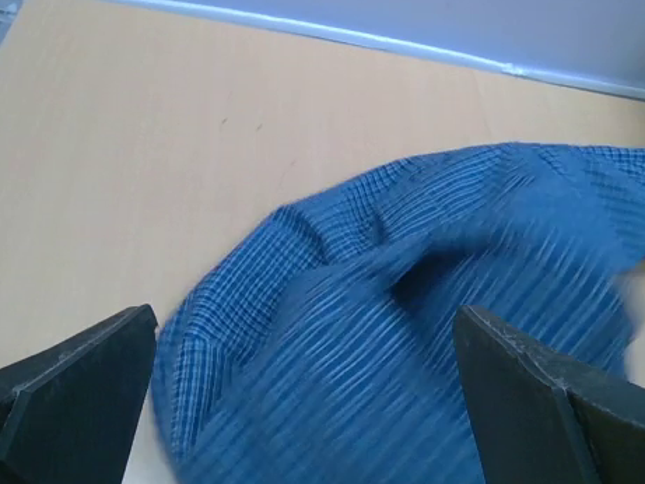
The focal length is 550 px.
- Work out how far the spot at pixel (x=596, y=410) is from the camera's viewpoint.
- Estimated at 7.5 centimetres.
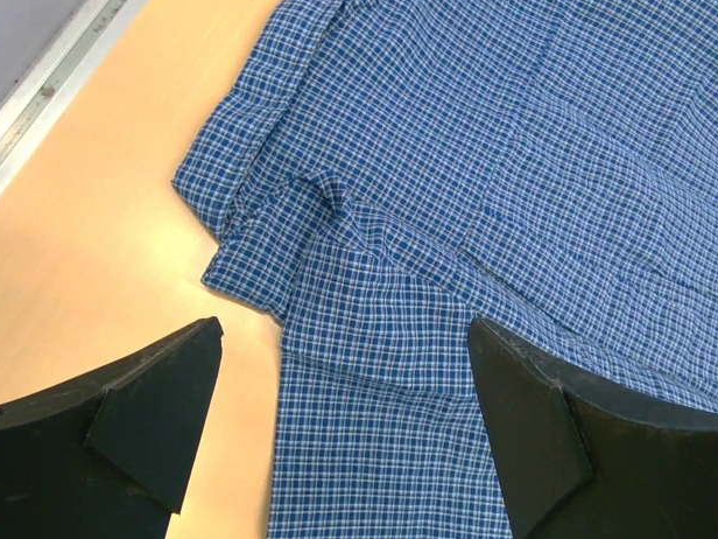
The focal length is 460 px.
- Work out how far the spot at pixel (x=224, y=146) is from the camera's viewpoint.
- Estimated at 26.6 centimetres.
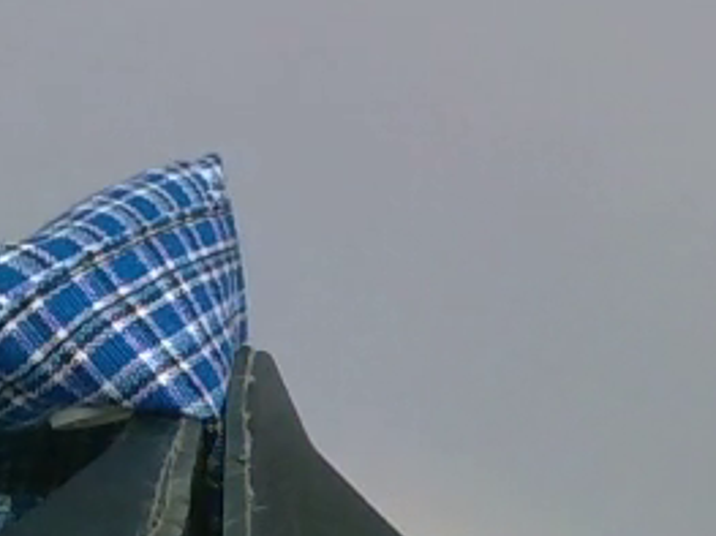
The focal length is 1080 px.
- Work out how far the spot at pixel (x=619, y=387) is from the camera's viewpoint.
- Estimated at 41.7 centimetres.
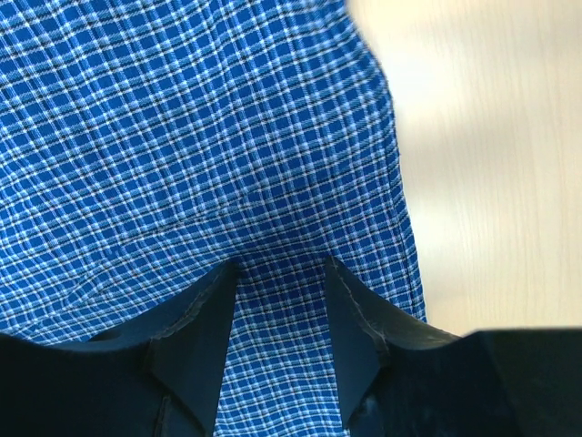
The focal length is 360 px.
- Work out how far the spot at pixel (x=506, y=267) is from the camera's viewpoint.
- Estimated at 15.3 centimetres.
